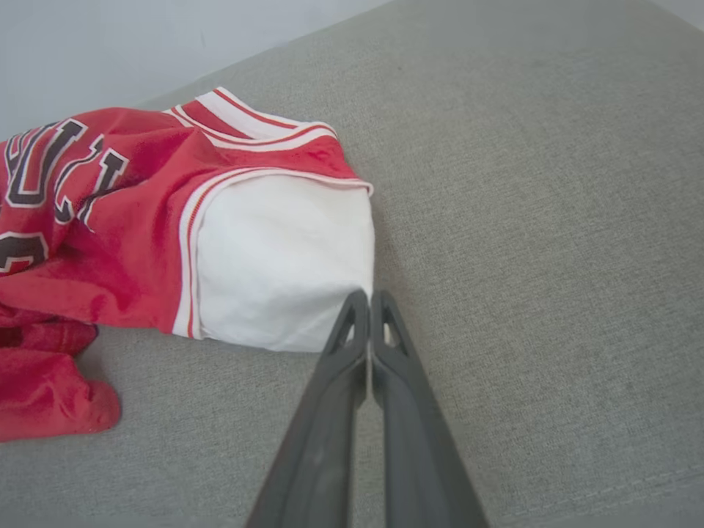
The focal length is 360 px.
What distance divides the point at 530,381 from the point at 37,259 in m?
0.271

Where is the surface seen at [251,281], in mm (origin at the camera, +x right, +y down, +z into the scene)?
(-39, 7, 144)

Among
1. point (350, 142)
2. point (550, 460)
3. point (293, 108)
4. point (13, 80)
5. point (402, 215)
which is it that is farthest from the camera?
point (13, 80)

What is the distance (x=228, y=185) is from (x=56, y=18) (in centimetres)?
53.5

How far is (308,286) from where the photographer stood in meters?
0.135

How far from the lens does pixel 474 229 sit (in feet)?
0.600

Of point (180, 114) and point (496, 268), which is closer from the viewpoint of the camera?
point (496, 268)

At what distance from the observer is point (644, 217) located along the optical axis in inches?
6.24

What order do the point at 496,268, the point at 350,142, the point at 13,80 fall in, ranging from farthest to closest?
1. the point at 13,80
2. the point at 350,142
3. the point at 496,268

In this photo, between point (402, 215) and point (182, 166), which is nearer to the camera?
point (182, 166)

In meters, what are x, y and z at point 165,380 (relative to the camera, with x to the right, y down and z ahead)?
(-0.099, 0.062, 0.198)

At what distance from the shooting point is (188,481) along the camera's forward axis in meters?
0.172

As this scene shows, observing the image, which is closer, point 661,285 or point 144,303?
point 661,285

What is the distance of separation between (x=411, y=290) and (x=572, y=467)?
0.096 meters

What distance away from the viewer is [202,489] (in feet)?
0.553

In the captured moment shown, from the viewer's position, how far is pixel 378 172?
0.220 m

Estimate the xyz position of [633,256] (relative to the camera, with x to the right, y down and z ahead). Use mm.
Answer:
(128, -3, 151)

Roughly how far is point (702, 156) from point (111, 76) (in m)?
0.679

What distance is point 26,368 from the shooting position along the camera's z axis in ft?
0.629

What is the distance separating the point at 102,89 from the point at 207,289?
55.9cm

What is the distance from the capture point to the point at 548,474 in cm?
12.3

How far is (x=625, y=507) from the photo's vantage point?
11.1 centimetres

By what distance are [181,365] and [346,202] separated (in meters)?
0.126
